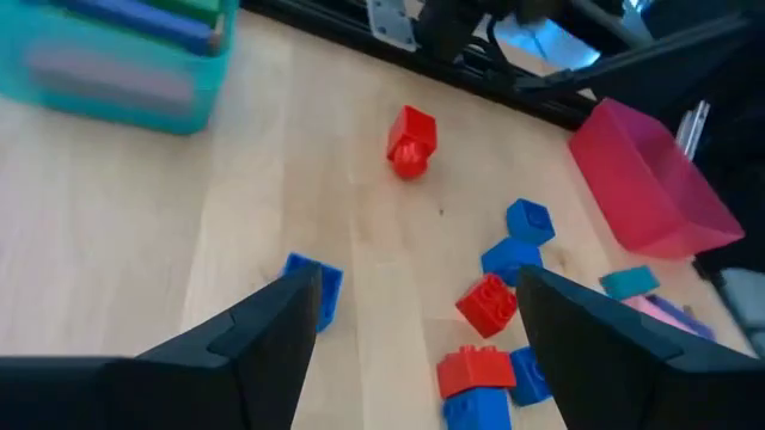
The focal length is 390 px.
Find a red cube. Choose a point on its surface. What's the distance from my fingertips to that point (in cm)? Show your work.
Where the fingertips would meet: pixel (421, 286), depth ≈ 11.0 cm
Red cube: pixel (487, 305), depth ≈ 25.8 cm
Forward = object depth − fingertip depth = 25.8 − 11.0 = 14.8 cm
Right of the fingertips ≈ 5.8 cm
Down from the fingertips ≈ 3.8 cm
Total distance = √(forward² + right² + down²) = √(14.8² + 5.8² + 3.8²) = 16.3 cm
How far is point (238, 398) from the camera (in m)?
0.059
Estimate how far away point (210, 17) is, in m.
0.249
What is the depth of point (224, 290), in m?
0.206
